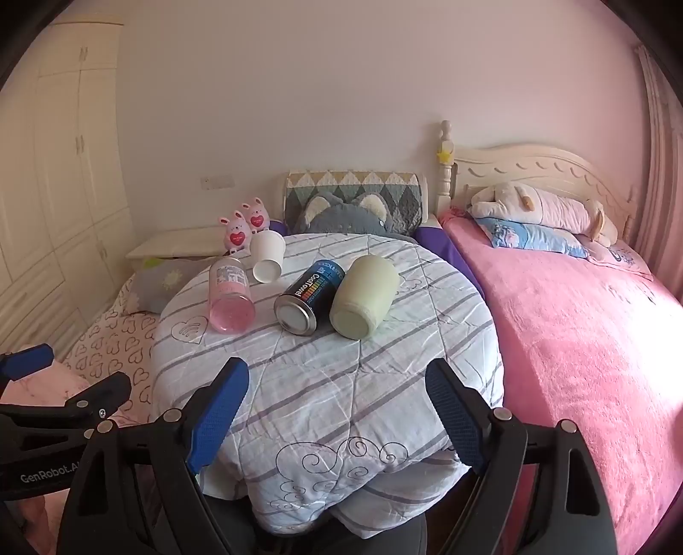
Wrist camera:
If the two vertical halves of the frame changed places, would the long plush toy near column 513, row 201 be found to the left of the centre line?
Answer: Yes.
For someone facing the camera, would it be right to tell them the long plush toy is on their right compared to the white paper cup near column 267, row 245?
Answer: No.
Suppose the lens is sharp at the distance of the white paper cup. Is the long plush toy blurry from being in front of the focus or behind the focus?
Answer: Behind the focus.
After exchanging the positions of the long plush toy and the white paper cup, would the camera see the white paper cup as the nearer of the two?
Answer: No.
